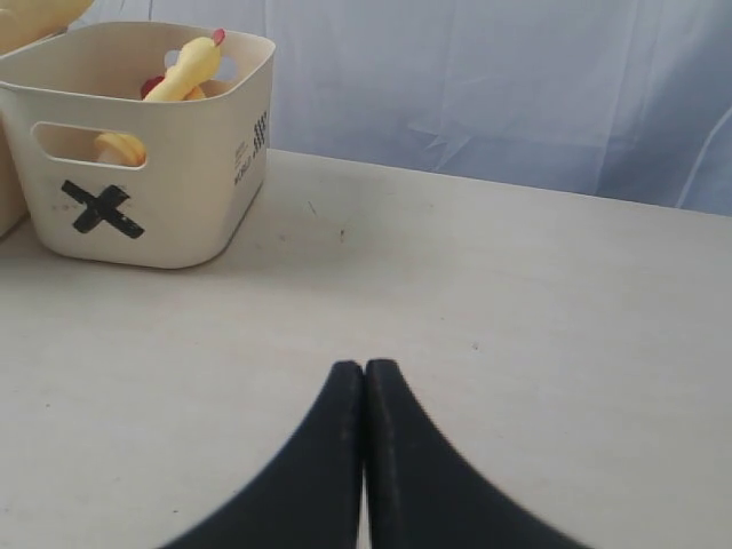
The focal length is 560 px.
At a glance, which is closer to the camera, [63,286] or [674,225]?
[63,286]

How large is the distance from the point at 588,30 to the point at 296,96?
39.1 centimetres

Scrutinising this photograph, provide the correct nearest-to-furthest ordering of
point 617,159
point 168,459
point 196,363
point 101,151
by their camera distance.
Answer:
1. point 168,459
2. point 196,363
3. point 101,151
4. point 617,159

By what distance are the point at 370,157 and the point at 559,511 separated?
0.604 meters

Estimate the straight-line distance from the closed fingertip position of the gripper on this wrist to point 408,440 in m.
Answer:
0.038

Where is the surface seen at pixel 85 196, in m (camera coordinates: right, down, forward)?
(-0.202, -0.040, 0.412)

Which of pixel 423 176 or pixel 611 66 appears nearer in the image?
pixel 423 176

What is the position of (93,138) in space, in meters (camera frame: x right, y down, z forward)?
(-0.227, -0.094, 0.478)

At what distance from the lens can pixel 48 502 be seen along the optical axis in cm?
28.1

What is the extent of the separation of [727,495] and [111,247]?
0.441 meters

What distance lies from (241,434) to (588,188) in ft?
2.108

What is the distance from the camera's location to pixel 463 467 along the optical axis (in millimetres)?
77

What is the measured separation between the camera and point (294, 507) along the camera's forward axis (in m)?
0.067

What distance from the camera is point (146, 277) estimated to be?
44.4 cm

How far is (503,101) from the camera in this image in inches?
29.96

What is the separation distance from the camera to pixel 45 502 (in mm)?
281

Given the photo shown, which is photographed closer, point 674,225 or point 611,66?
point 674,225

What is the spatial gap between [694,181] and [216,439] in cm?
72.7

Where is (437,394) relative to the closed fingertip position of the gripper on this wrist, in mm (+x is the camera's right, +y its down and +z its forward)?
(49, 61, 247)

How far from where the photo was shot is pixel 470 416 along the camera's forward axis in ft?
1.160

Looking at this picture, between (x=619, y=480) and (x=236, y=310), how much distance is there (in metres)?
0.273

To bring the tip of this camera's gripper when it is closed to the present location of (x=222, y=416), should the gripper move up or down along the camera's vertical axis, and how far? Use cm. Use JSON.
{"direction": "down", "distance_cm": 6.7}

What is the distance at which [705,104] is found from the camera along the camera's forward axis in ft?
2.376

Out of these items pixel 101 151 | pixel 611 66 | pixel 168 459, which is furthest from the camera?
pixel 611 66

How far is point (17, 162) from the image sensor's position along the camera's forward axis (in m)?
0.411

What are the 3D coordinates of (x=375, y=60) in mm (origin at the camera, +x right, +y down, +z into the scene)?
(16, -258, 764)

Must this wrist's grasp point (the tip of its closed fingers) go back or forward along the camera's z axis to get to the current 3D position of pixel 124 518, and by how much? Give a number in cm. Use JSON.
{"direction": "forward", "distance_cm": 15.8}
